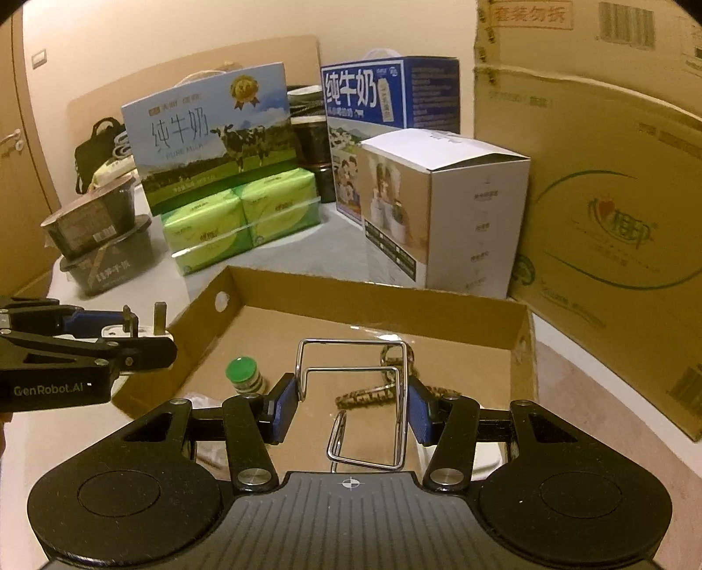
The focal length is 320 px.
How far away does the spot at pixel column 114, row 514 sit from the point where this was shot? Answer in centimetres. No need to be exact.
Approximately 4 cm
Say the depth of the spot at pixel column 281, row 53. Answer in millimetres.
Approximately 1301 mm
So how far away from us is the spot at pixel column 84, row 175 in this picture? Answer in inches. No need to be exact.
Approximately 40 in
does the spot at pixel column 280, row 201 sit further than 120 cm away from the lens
No
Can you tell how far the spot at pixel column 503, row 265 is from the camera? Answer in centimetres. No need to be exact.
Approximately 34 cm
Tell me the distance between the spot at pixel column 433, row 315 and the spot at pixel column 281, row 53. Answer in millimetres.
Approximately 1685 mm
